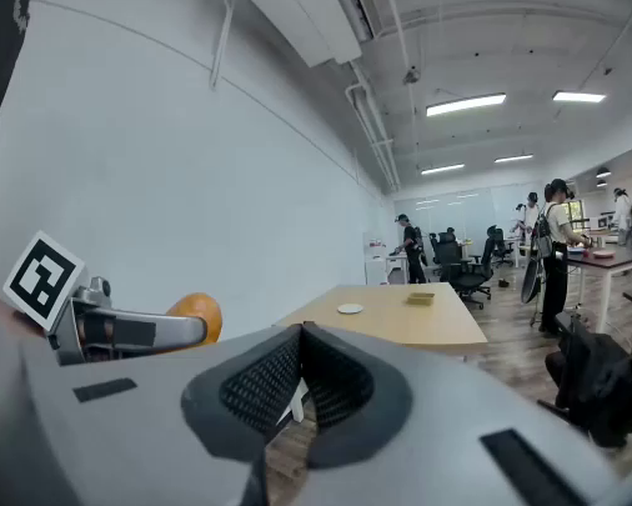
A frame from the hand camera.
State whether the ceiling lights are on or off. They are on.
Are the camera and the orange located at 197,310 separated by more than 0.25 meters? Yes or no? no
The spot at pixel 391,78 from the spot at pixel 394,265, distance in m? about 4.993 meters
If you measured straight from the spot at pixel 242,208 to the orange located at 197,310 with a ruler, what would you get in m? about 0.792 meters
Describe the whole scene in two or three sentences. A wide-angle view shows a large white room with exposed ceiling pipes and a wood-look floor. A light wooden table holding a white round item and a small tan tray stands near the wall, while a gripper holding an orange rounded object is at the left. Several people stand at tables further back, with black office chairs among them.
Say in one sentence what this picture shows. It shows a gripper's view of a bright workspace, with an orange object held at the left, a nearly empty wooden table ahead and people working at other tables in the background.
